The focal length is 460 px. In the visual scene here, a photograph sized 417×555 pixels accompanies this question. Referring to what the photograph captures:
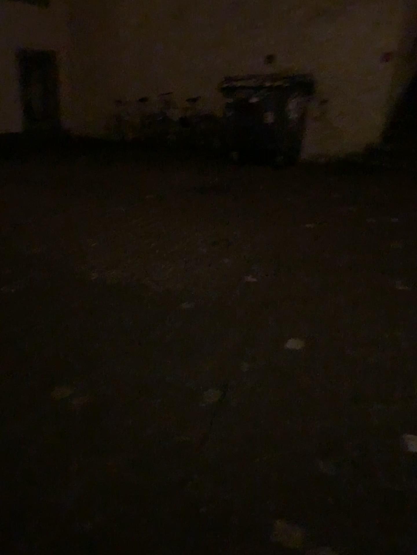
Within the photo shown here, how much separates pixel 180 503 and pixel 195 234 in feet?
10.4

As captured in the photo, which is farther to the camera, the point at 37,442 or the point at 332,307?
the point at 332,307

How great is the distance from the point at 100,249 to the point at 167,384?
211 cm

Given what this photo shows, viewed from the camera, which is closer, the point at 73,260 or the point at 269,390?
the point at 269,390

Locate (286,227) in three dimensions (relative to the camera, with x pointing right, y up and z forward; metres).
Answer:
(0.81, 0.45, 4.72)

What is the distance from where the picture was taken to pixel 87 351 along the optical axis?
243 centimetres

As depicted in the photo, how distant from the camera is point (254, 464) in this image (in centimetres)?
174

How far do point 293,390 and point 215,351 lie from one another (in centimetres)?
49

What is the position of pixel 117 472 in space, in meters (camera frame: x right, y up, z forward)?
(-0.33, -0.73, 1.68)

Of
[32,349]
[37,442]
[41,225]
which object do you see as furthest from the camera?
[41,225]

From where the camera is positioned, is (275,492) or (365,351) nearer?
(275,492)

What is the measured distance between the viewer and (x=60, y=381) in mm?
2168

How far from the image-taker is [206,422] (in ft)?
6.34

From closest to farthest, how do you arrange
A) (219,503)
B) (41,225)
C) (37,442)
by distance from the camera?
(219,503)
(37,442)
(41,225)

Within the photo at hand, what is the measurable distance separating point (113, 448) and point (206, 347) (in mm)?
857

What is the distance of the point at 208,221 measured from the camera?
4910 millimetres

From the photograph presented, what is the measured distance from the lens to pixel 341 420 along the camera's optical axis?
1973 mm

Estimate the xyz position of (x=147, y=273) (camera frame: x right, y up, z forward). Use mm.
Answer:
(-461, -13, 3547)

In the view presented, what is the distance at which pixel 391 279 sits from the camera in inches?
141

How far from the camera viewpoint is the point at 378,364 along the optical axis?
2398 millimetres

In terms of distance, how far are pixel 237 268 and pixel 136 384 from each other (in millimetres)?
1712

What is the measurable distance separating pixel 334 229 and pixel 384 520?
11.3 ft

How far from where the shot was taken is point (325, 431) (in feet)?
6.26
